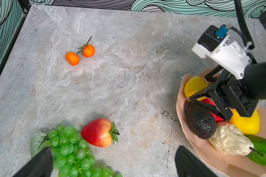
Operator: How far apart sideways are the gripper tips and the bowl located at 236,170, and in what direction, in cm? Positive means left.
Robot: -26.2
Operator: In the image seen by the wrist camera, must the arm shift upward or downward to aim at the bowl located at 236,170?
Robot: down
Operator: How much more must the gripper move forward for its fingers to be level with the bowl located at 236,170, in cm?
Robot: 11.2
